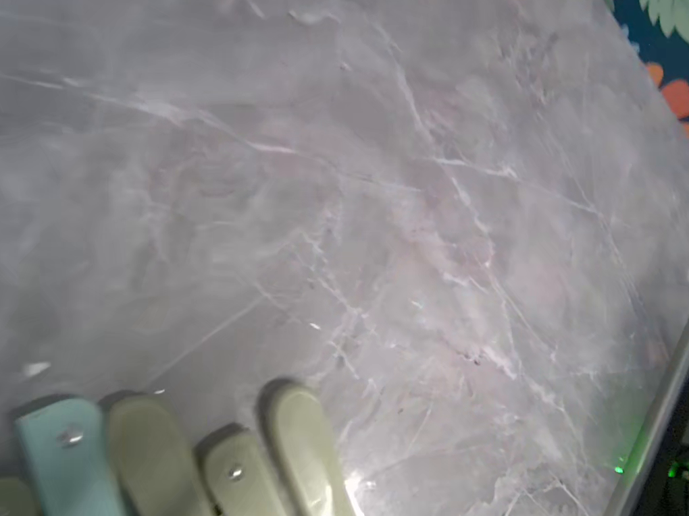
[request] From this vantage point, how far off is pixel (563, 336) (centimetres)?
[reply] 26.2 centimetres.
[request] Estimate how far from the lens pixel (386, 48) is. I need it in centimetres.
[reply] 26.5 centimetres.
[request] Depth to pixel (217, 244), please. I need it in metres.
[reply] 0.185 metres.
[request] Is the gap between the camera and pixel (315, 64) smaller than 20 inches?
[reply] Yep.
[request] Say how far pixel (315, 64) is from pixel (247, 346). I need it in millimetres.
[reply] 139 millimetres.
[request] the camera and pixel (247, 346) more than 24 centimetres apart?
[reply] Nope.
